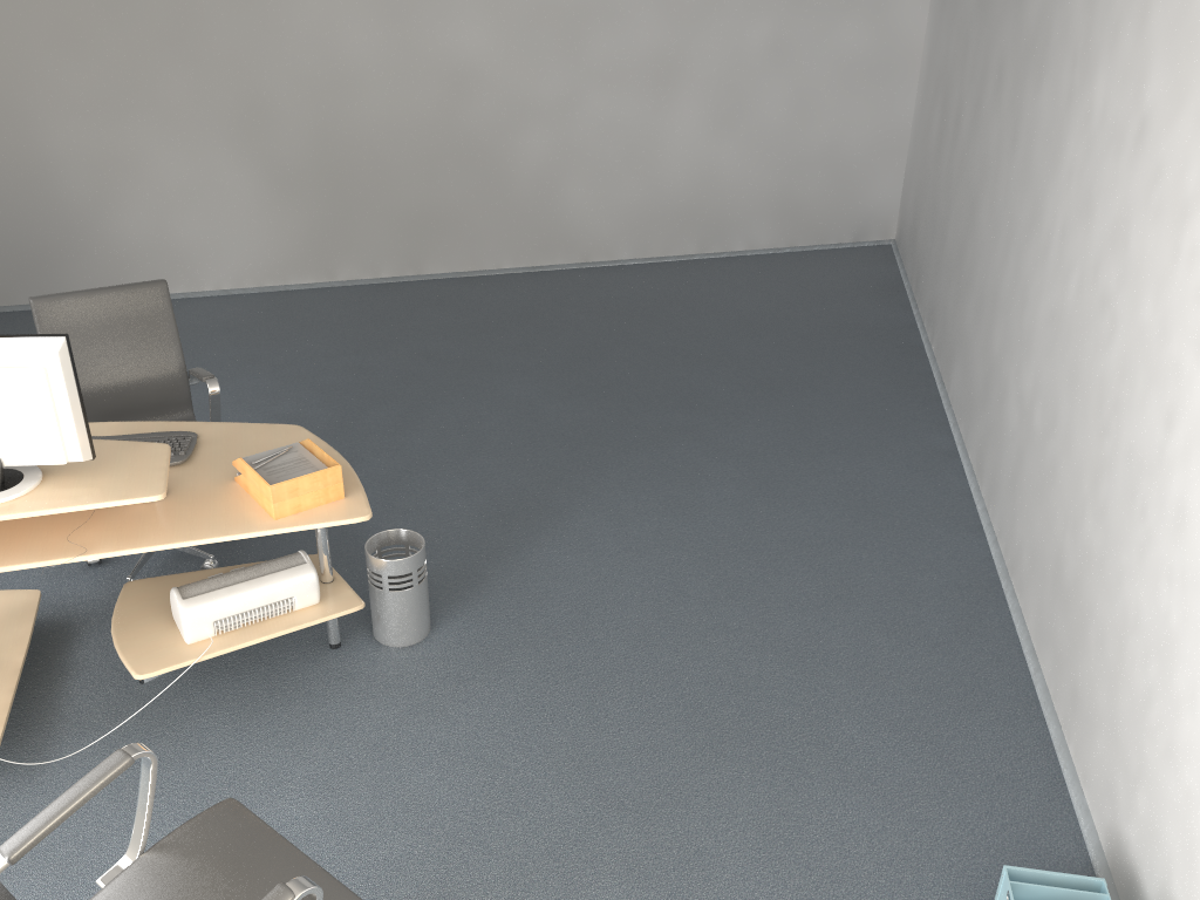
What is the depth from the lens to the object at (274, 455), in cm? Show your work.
Edge pixels: (253, 466), (292, 446)
True size across the view ≈ 13.8 cm
Size in pixels = √((292 - 253)² + (466 - 446)²) = 44 px
Focal length ≈ 1040 px
Distance from the camera = focal length · true size / size in pixels = 1040 · 13.8 / 44 = 326.2 cm
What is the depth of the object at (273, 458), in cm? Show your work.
Edge pixels: (253, 466), (292, 447)
True size across the view ≈ 13.5 cm
Size in pixels = √((292 - 253)² + (466 - 447)²) = 43 px
Distance from the camera = focal length · true size / size in pixels = 1040 · 13.5 / 43 = 326.5 cm
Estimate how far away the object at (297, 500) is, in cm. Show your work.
Edge pixels: (234, 480), (344, 486)
True size across the view ≈ 34.0 cm
Size in pixels = √((344 - 234)² + (486 - 480)²) = 110 px
Distance from the camera = focal length · true size / size in pixels = 1040 · 34.0 / 110 = 321.5 cm
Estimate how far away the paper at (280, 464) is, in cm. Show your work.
Edge pixels: (243, 458), (327, 465)
True size across the view ≈ 26.0 cm
Size in pixels = √((327 - 243)² + (465 - 458)²) = 84 px
Distance from the camera = focal length · true size / size in pixels = 1040 · 26.0 / 84 = 321.9 cm
